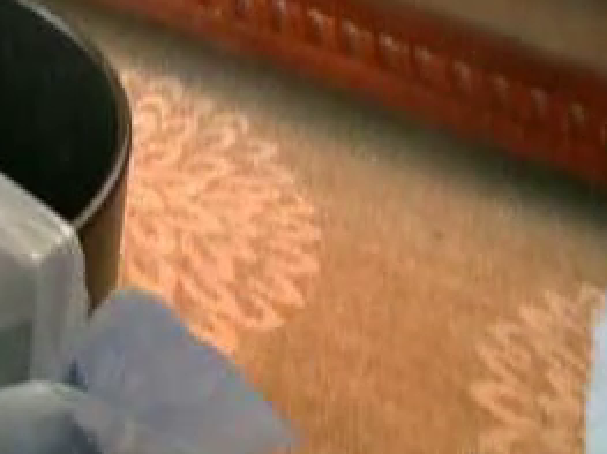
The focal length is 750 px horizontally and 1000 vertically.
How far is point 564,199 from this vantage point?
3.167 ft

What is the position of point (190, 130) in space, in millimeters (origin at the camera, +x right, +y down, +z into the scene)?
(-130, -83, 847)

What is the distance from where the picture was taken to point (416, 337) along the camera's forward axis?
689 mm

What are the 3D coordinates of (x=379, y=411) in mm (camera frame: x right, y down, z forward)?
(59, 111, 610)

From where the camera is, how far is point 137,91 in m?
0.880

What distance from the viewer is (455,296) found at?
755mm

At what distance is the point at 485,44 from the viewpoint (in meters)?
0.798

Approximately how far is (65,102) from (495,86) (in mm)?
576

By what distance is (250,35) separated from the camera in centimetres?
81.6

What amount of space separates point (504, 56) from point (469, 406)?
0.301 m

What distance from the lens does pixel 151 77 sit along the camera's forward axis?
2.998 feet

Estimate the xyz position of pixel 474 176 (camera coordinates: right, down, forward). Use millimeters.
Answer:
(209, -47, 951)

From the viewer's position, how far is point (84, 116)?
0.315 metres

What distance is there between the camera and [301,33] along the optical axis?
31.81 inches

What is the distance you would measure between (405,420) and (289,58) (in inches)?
13.49
